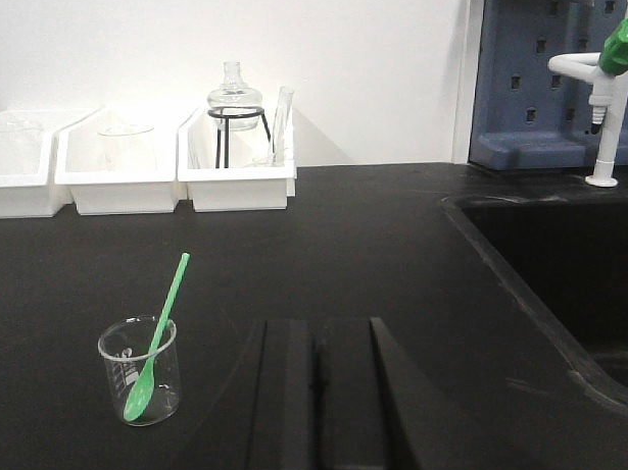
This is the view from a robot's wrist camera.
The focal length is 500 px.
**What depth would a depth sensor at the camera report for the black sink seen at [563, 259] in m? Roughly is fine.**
0.76

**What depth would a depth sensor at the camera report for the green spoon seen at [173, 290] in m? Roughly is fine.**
0.37

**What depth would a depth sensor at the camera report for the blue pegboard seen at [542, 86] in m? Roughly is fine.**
0.85

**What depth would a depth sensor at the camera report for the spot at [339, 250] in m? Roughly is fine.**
0.59

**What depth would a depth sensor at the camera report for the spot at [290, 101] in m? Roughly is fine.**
0.66

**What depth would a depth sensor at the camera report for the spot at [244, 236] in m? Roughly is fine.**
0.63

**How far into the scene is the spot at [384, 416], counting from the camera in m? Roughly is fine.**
0.09

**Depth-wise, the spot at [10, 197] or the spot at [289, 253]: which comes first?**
spot at [289, 253]

